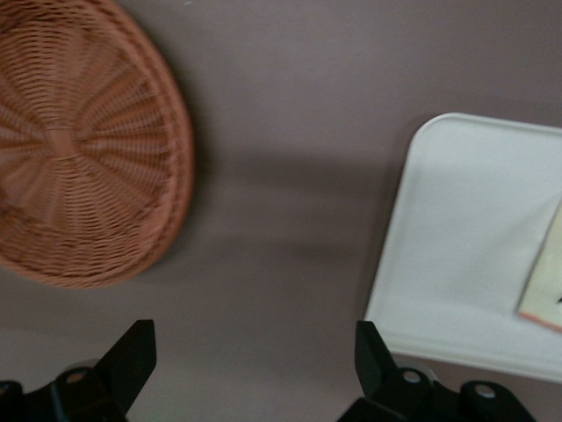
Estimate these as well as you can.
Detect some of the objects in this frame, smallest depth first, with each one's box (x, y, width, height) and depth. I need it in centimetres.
- white plastic tray: [365, 113, 197, 269]; 33.5 cm
- brown wicker basket: [0, 0, 193, 288]; 34.7 cm

